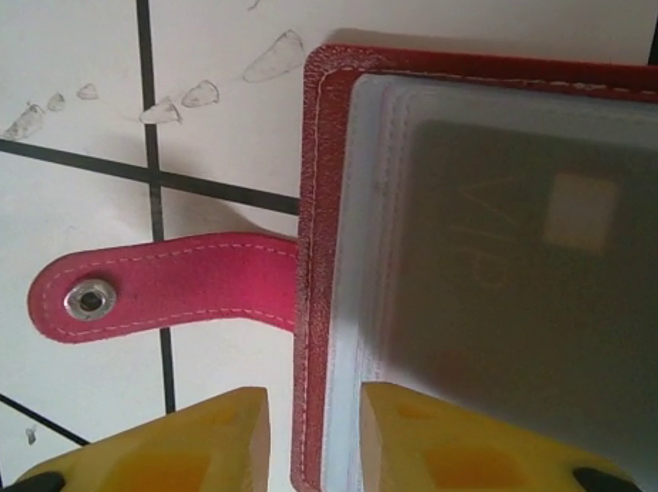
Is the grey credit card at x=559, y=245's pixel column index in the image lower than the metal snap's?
no
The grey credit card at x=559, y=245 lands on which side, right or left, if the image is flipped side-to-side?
left
